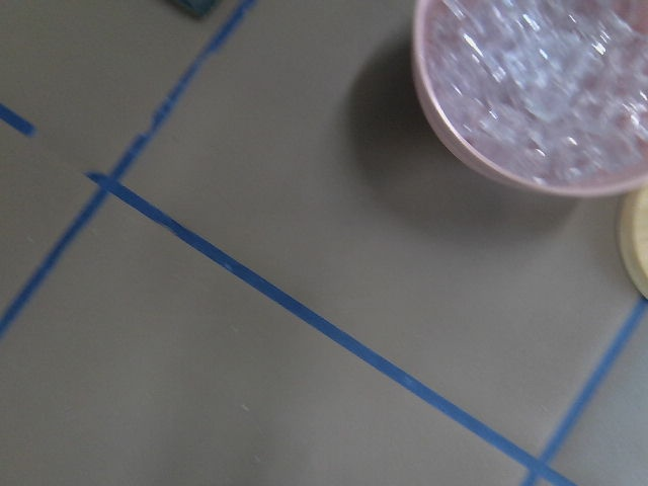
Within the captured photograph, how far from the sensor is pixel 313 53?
0.372 metres

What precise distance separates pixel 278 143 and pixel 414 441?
25.2cm

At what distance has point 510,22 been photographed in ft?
1.064

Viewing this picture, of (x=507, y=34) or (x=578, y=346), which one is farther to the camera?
(x=578, y=346)

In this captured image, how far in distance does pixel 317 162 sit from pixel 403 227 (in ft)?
0.276

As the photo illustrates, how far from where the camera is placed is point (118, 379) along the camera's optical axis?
34.9 cm

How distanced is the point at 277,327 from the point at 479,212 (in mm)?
181

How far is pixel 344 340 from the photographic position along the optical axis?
35.8 centimetres

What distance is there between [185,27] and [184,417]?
30.1 cm

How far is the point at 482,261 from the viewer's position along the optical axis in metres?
0.366

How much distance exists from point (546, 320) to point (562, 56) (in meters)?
0.195

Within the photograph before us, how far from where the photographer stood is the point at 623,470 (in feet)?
1.185

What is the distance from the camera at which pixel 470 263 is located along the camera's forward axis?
36.6 cm

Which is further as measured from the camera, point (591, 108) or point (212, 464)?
point (212, 464)

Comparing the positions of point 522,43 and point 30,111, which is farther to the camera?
point 30,111

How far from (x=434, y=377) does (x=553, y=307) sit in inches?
4.27

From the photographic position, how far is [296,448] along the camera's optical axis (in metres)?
0.352

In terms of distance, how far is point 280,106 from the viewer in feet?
1.206

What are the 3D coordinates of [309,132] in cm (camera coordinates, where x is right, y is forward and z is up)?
(-1.3, 36.7, 8.6)

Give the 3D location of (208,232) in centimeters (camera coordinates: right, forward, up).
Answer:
(-9.0, 35.9, 0.7)

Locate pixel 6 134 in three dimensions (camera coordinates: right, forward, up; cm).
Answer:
(-24.4, 35.7, 8.2)
